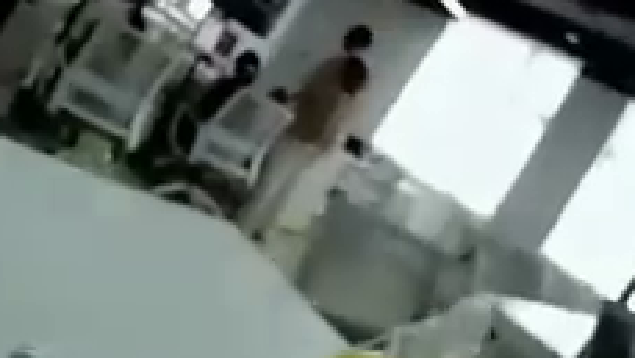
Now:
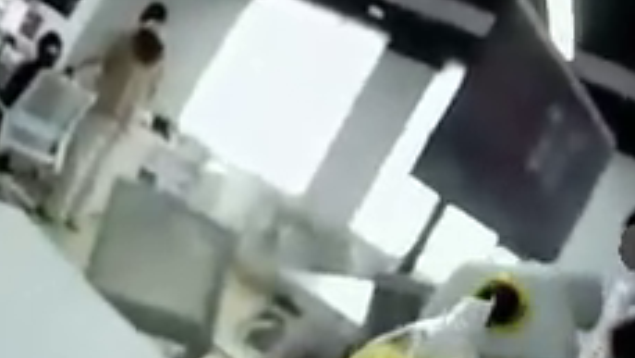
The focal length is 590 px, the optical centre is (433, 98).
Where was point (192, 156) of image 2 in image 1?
[384, 176]
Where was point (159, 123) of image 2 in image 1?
[352, 143]
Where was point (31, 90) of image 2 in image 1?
[228, 107]
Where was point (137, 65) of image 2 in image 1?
[343, 92]
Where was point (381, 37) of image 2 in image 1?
[575, 63]
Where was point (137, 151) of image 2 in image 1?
[330, 169]
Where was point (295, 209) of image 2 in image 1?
[483, 231]
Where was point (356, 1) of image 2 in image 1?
[552, 27]
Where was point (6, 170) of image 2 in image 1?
[197, 181]
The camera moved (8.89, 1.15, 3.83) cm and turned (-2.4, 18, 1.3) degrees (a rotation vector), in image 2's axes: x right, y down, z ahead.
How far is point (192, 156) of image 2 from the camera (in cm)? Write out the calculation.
Same point in image 1: (384, 176)
Lens distortion: too large to triangulate
Depth ≈ 447.0 cm
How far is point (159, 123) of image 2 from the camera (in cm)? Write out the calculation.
Same point in image 1: (352, 143)
Lens distortion: too large to triangulate
Depth ≈ 443.0 cm
